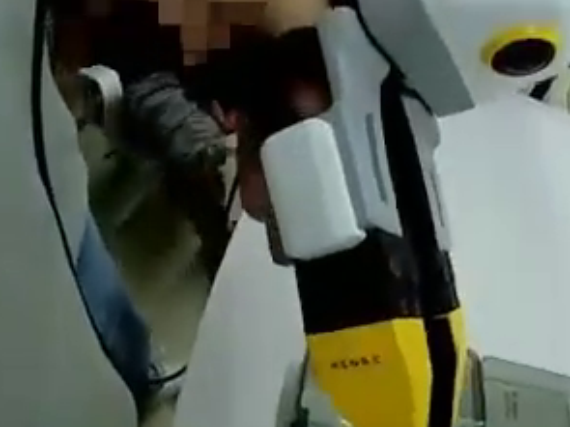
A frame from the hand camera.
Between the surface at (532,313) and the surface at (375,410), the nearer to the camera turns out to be the surface at (375,410).
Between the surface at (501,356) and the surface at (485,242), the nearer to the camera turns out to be the surface at (501,356).
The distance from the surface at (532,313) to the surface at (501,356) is 7 cm.
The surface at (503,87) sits 13 cm from the camera.
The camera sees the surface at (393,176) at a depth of 14 cm.
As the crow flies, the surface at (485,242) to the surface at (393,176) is 30 cm.
